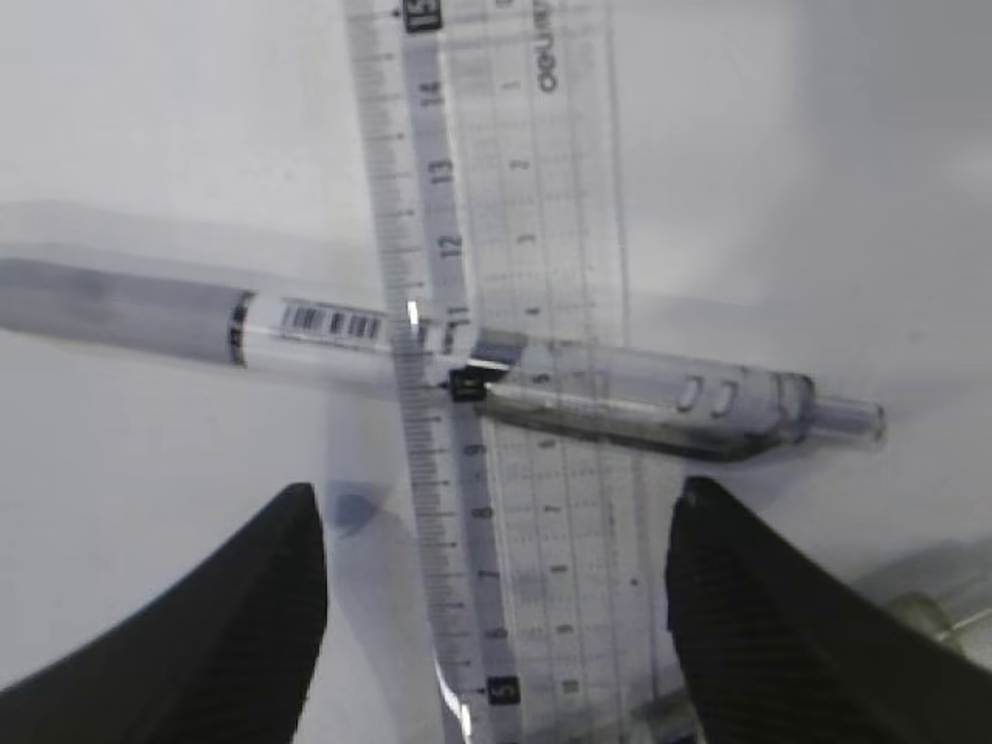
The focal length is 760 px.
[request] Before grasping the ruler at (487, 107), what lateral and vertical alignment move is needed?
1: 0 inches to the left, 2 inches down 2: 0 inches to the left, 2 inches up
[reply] 2: 0 inches to the left, 2 inches up
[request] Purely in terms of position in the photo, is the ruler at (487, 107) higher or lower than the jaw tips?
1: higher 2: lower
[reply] 1: higher
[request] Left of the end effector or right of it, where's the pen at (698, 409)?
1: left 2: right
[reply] 2: right
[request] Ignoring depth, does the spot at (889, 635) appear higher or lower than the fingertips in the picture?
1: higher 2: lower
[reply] 2: lower
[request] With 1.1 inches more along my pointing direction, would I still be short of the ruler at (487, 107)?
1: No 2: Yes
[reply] 1: No
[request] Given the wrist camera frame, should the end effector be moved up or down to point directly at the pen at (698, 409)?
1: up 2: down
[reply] 1: up
